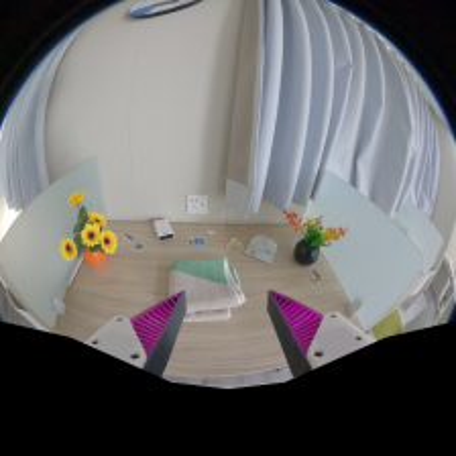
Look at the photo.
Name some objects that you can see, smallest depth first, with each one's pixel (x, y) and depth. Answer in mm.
yellow artificial sunflower: [90, 235]; 396 mm
yellow artificial sunflower: [108, 239]; 448 mm
yellow artificial sunflower: [96, 218]; 456 mm
orange vase: [94, 259]; 468 mm
folded green and white towel: [210, 288]; 476 mm
black vase: [304, 253]; 616 mm
white rectangular box: [163, 231]; 677 mm
white wall socket: [196, 204]; 737 mm

